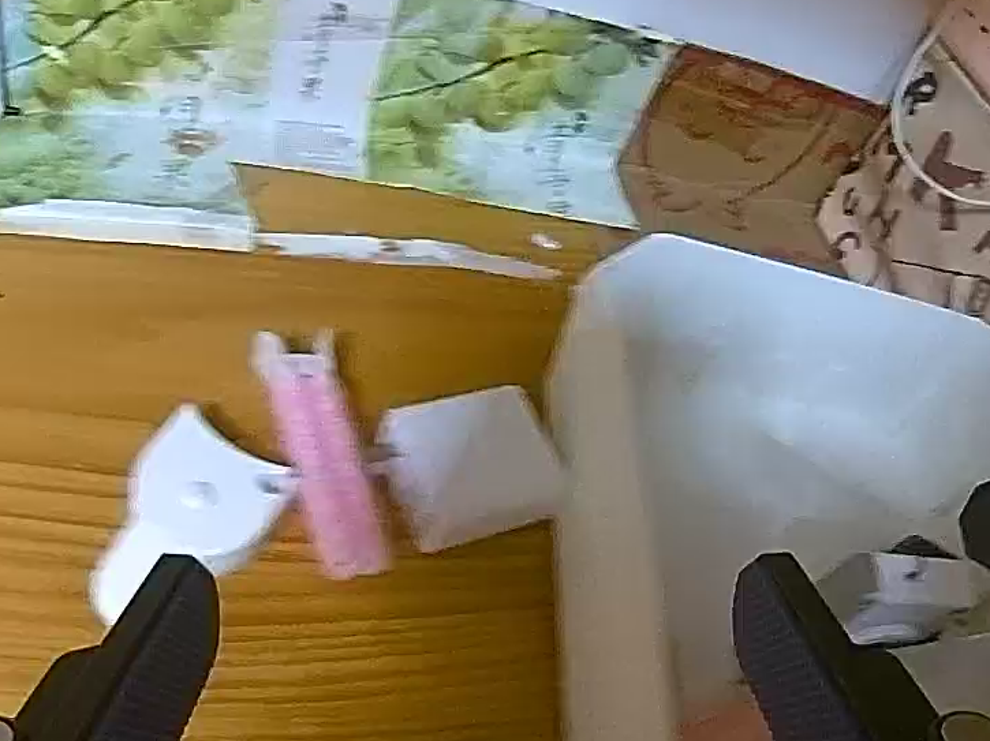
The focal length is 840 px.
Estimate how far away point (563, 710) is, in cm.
28.6
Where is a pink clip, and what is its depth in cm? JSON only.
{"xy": [310, 410], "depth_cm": 31.6}
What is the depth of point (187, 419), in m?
0.301
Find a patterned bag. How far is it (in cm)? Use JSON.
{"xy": [901, 225], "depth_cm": 45.9}
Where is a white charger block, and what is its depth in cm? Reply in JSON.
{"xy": [469, 466], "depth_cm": 31.2}
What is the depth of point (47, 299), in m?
0.338
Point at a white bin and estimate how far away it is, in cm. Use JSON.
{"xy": [735, 403], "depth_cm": 41.0}
